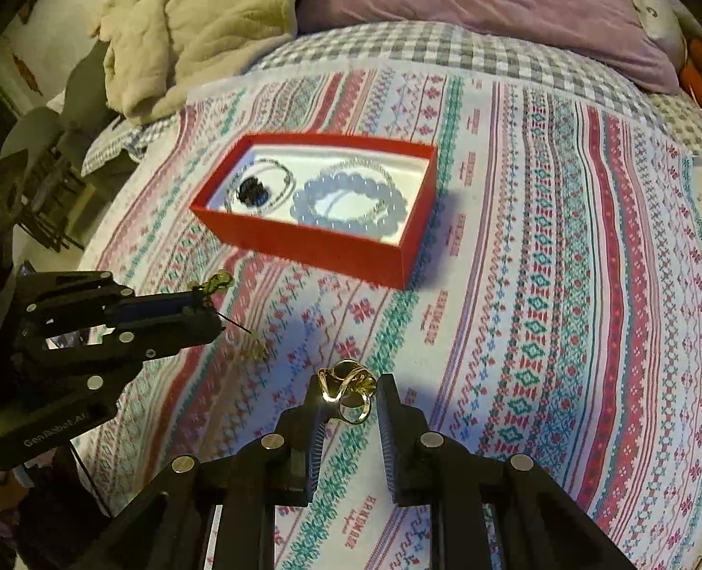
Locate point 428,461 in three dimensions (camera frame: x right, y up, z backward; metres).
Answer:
(0.021, -0.047, -0.068)

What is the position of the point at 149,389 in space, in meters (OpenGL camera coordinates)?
(-0.175, -0.086, -0.203)

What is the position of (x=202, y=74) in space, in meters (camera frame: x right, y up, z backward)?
(-0.295, 0.429, -0.434)

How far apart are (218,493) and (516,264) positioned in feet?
0.684

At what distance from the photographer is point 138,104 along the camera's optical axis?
1.504 ft

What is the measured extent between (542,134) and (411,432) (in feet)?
1.010

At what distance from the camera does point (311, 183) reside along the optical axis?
20.6 centimetres

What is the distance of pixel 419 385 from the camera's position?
0.167 m

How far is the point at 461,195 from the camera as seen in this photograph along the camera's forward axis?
22.7 centimetres

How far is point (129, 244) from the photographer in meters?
0.314

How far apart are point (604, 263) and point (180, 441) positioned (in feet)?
1.166

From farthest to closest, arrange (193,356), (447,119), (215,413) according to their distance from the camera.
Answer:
(447,119) > (193,356) > (215,413)

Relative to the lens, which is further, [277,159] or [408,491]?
[277,159]

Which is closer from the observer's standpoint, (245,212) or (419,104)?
(245,212)

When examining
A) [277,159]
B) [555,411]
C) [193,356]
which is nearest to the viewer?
[555,411]

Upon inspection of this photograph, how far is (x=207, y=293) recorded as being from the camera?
14.7 centimetres

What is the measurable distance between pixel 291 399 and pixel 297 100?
33.9 cm

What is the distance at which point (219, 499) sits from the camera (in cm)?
5.7

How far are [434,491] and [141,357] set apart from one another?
0.122m

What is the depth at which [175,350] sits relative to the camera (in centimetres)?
11.9

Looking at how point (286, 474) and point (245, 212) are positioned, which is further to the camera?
point (245, 212)

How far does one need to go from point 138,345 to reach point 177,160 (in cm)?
41.1

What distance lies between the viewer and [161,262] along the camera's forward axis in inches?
10.56
